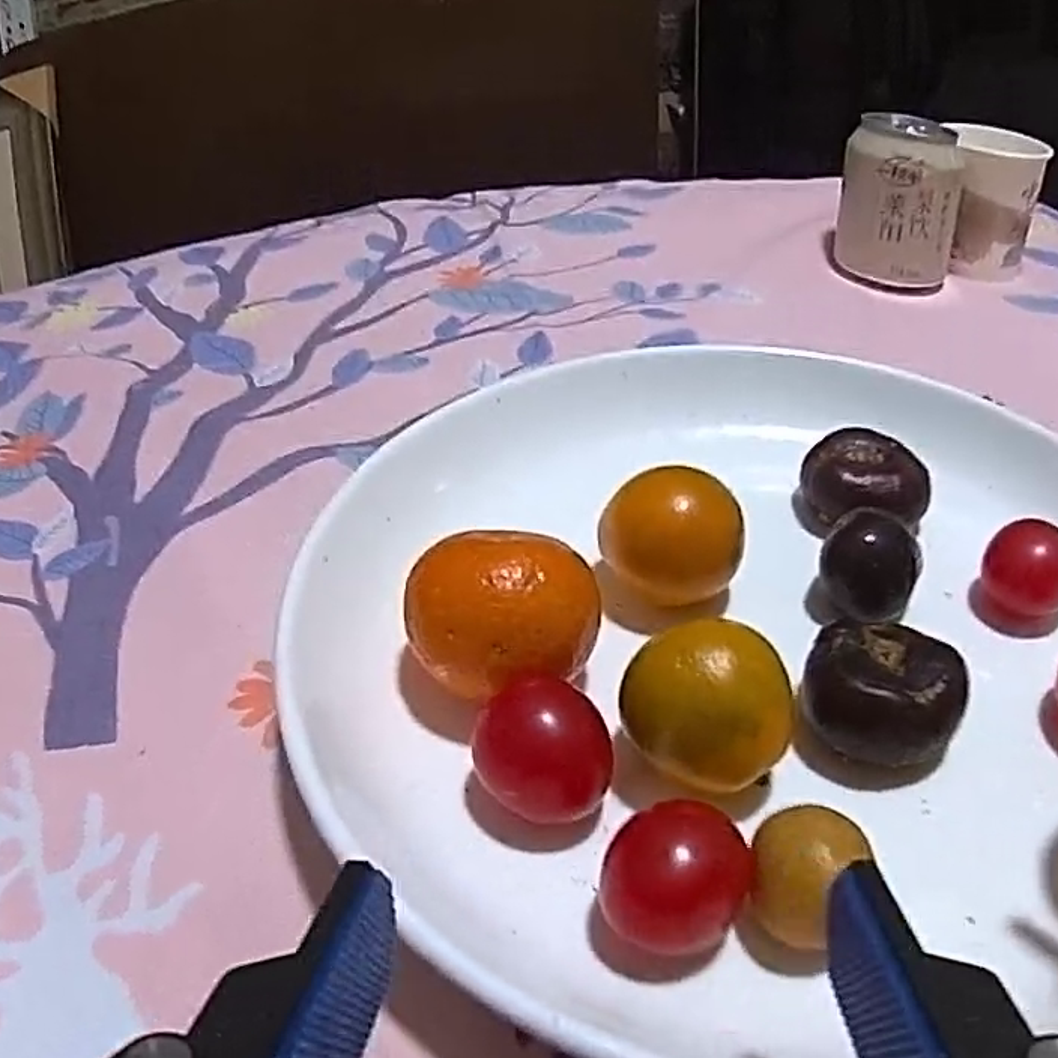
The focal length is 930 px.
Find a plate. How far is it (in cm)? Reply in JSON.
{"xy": [1025, 860], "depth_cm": 19.6}
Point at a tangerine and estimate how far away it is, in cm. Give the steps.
Location: (499, 609)
Edge pixels: (405, 616), (600, 616)
Size in the image = 600 - 405 = 195 px
Real size: about 4.4 cm
Distance from the camera = focal length * real size / size in the image = 930 * 4.4 / 195 = 21.0 cm
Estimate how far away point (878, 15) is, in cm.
101.8
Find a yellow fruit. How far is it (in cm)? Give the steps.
Location: (708, 698)
Edge pixels: (658, 634), (763, 774)
Size in the image = sqrt((763 - 658)^2 + (774 - 634)^2) = 175 px
Real size: about 3.7 cm
Distance from the camera = focal length * real size / size in the image = 930 * 3.7 / 175 = 19.7 cm
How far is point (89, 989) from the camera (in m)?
0.17
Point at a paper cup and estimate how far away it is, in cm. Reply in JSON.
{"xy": [1000, 161], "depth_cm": 42.2}
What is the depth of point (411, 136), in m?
1.08
